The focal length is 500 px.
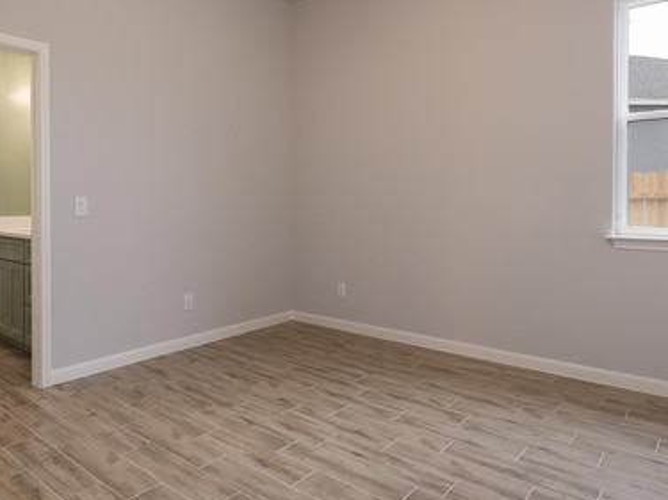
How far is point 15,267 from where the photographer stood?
3.75 meters

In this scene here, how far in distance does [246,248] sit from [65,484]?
262 cm

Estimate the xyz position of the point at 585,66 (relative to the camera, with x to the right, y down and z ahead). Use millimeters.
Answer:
(1634, -1208, 3272)

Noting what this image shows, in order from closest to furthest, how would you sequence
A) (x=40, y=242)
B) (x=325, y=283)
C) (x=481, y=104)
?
(x=40, y=242) < (x=481, y=104) < (x=325, y=283)

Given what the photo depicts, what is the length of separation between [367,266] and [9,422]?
2812 mm

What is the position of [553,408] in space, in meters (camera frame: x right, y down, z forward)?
(1.25, 0.89, 3.04)

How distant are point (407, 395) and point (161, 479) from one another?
5.07 ft

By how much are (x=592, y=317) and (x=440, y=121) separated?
175 cm

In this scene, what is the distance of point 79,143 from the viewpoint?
10.7 feet

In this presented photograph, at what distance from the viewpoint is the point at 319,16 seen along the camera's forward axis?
4.57 metres

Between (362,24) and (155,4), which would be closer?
(155,4)

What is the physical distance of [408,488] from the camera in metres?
2.23

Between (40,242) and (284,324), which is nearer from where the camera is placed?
(40,242)

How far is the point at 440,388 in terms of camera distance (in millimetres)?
3335

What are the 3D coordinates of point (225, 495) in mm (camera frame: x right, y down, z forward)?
(-451, 995, 2140)

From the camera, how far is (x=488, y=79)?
12.0 ft

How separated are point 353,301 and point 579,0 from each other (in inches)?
114

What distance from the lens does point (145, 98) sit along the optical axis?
11.8 feet

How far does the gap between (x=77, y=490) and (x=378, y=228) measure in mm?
2931

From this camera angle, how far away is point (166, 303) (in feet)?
12.9

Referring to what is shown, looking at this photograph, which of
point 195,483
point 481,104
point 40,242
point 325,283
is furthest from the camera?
point 325,283

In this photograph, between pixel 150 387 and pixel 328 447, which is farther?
pixel 150 387

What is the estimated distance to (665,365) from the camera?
3.20m
